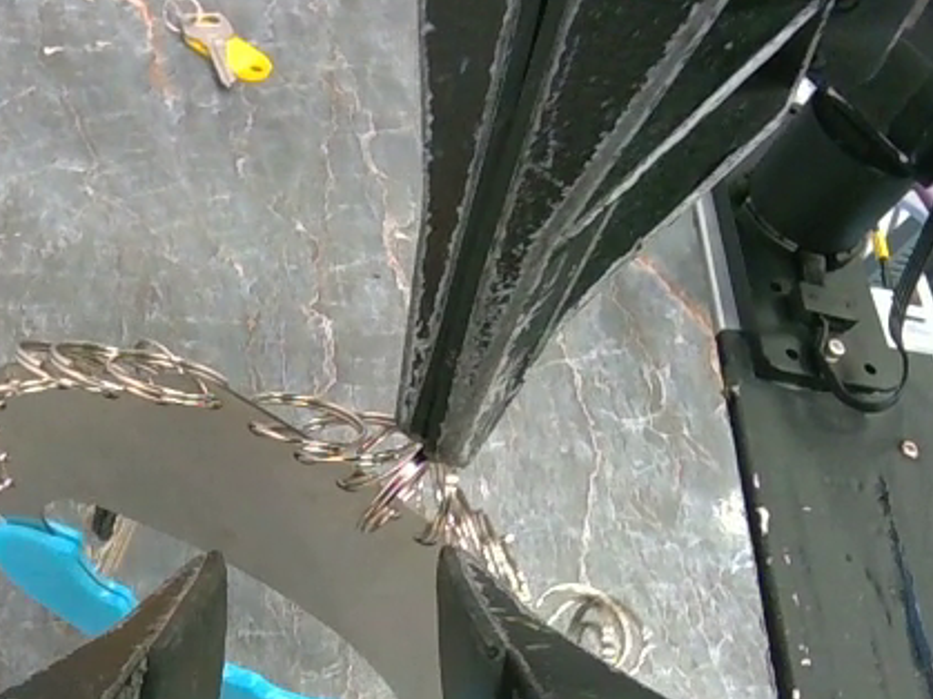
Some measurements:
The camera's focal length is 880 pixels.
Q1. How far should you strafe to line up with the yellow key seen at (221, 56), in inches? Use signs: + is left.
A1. 2.2

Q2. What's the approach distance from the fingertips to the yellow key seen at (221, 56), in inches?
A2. 13.4

